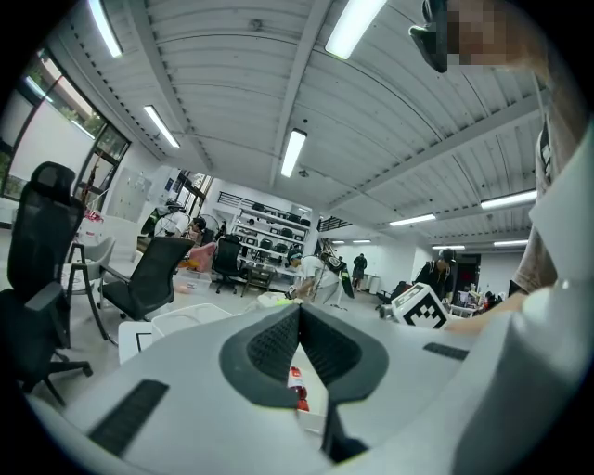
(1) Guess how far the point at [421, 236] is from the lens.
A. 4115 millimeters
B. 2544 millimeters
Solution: A
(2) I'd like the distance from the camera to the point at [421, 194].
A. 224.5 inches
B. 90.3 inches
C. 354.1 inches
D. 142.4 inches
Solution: B
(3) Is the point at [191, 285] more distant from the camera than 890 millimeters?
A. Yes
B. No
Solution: A
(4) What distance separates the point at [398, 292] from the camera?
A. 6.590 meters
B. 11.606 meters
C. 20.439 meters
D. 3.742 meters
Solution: D
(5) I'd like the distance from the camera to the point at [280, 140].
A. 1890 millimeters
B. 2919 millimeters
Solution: A
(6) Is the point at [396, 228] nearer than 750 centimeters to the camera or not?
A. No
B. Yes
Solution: B
